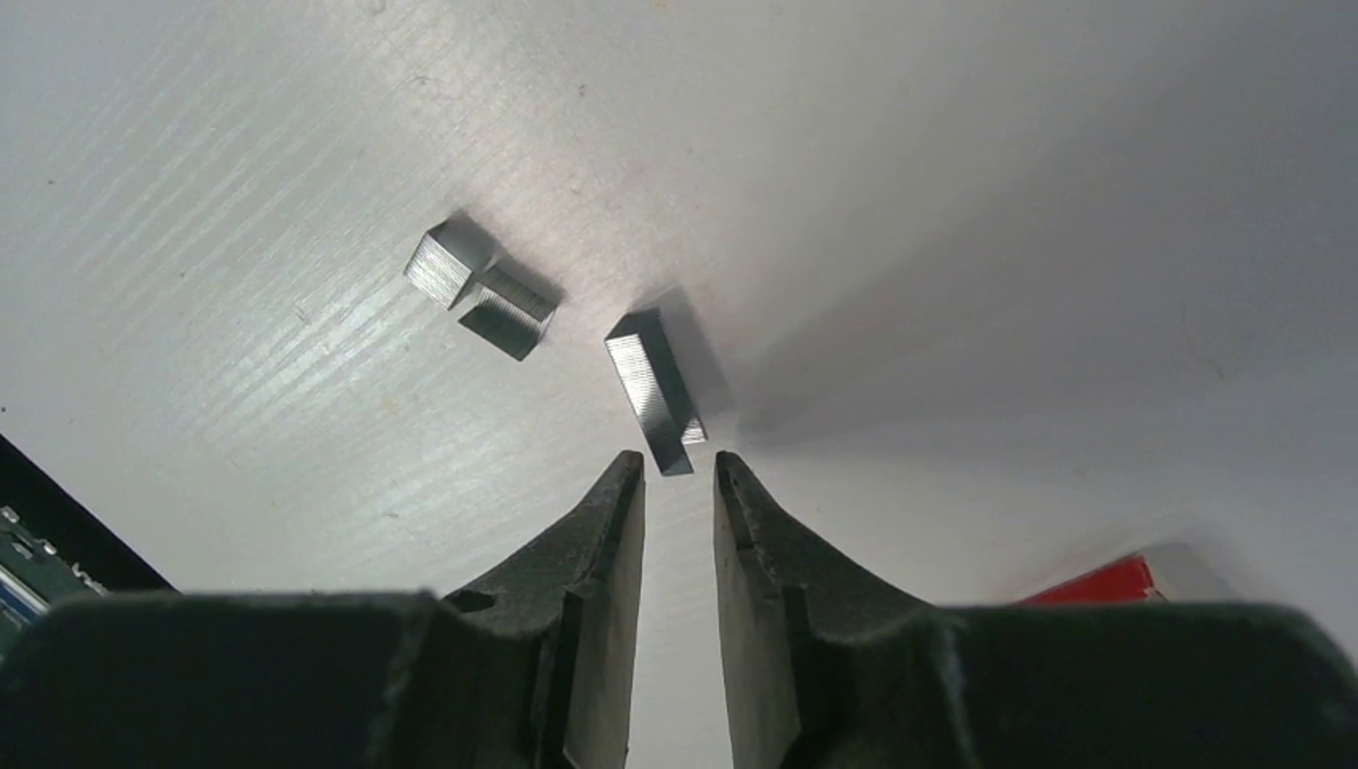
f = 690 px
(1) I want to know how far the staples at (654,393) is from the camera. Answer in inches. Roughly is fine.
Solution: 6
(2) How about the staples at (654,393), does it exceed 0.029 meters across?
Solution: No
